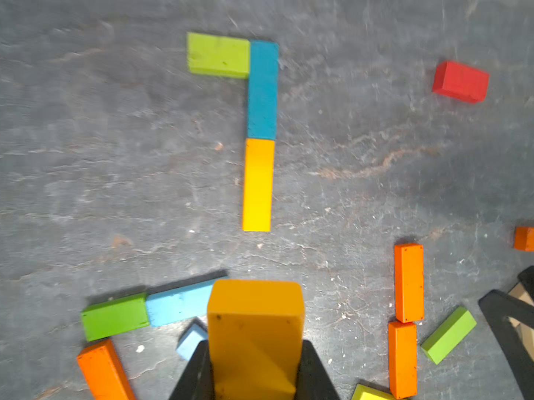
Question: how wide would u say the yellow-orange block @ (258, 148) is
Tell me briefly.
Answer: 1 inch wide.

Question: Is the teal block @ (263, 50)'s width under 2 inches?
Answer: Yep

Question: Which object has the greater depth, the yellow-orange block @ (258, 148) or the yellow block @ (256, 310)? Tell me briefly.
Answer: The yellow-orange block.

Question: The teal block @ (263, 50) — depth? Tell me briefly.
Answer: Around 10 inches.

